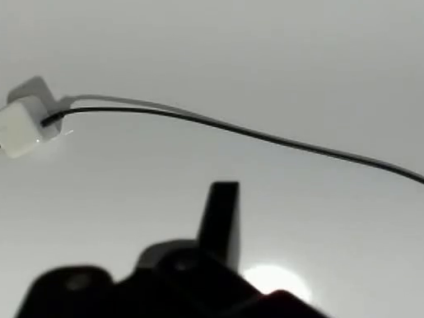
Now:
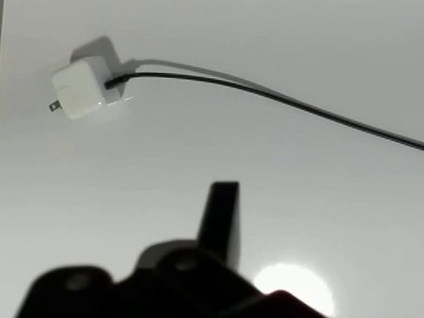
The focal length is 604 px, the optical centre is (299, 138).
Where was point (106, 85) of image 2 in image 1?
[43, 123]
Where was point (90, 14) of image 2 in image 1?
[22, 56]
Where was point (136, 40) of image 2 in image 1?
[69, 78]
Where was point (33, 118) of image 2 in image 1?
out of view
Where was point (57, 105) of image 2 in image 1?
out of view
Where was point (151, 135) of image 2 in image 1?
[92, 166]
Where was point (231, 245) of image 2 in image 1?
on the gripper
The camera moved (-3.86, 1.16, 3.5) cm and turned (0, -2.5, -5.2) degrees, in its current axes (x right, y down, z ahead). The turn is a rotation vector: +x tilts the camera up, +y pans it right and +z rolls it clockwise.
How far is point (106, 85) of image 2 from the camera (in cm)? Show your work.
Match in image 1: (43, 123)
Lens distortion: small
Without the rotation = (43, 123) rotated by (0, 2.5, 5.2) degrees = (76, 102)
Shift in x = 76 - 106 = -30 px
Pixels from centre = 76 - 299 = -223 px
Depth = (focal length * move right - pixels from centre * move ahead) / shift = (604 * (-3.86) - (-223) * 3.5) / (-30) = (-2331.44 - (-780.5)) / (-30) = -1550.94 / (-30) = 51.7 cm
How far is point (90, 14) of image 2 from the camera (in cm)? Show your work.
Match in image 1: (22, 56)
Lens distortion: small
Without the rotation = (22, 56) rotated by (0, 2.5, 5.2) degrees = (62, 34)
Shift in x = 62 - 90 = -28 px
Pixels from centre = 62 - 299 = -237 px
Depth = (focal length * move right - pixels from centre * move ahead) / shift = (604 * (-3.86) - (-237) * 3.5) / (-28) = (-2331.44 - (-829.5)) / (-28) = -1501.94 / (-28) = 53.6 cm
